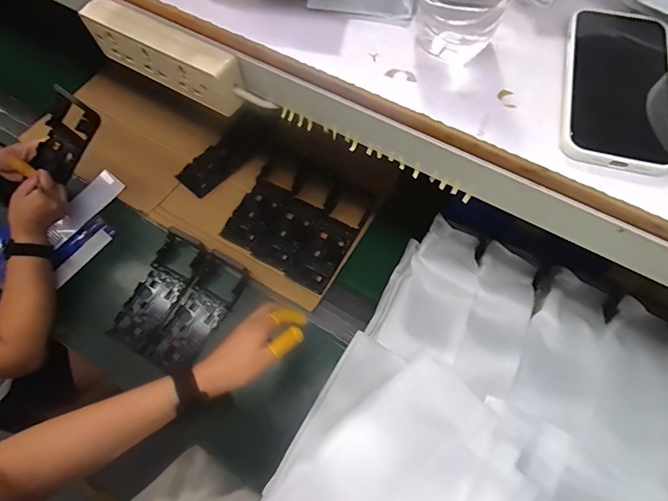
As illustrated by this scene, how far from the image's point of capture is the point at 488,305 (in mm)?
536

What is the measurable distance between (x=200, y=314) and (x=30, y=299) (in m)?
0.287

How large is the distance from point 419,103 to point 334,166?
496 mm

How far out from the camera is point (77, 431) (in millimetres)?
392

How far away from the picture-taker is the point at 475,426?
1.464 ft

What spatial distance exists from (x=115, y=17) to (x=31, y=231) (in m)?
0.482

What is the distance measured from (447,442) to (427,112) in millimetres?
357

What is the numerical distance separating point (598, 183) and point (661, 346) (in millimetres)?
378

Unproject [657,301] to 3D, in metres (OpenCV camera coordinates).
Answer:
(0.493, 0.077, 0.604)

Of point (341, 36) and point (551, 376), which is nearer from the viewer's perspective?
point (341, 36)

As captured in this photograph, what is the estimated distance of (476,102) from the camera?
1.014 feet

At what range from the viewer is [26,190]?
2.225ft

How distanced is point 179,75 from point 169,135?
0.876m

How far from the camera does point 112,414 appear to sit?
40.9 cm

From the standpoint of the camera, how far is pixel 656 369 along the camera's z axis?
19.28 inches

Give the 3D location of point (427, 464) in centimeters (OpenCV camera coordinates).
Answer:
(10.5, 24.0, 44.4)

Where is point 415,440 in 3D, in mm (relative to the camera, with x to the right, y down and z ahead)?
(93, 217, 454)

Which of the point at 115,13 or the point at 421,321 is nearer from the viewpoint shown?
the point at 115,13

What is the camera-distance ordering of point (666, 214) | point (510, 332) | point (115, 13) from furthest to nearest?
point (510, 332) > point (115, 13) > point (666, 214)

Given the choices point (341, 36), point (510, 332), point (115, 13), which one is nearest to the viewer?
point (341, 36)

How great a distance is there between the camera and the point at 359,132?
0.354 meters

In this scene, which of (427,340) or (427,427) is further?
(427,340)

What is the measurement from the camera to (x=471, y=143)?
0.293 metres
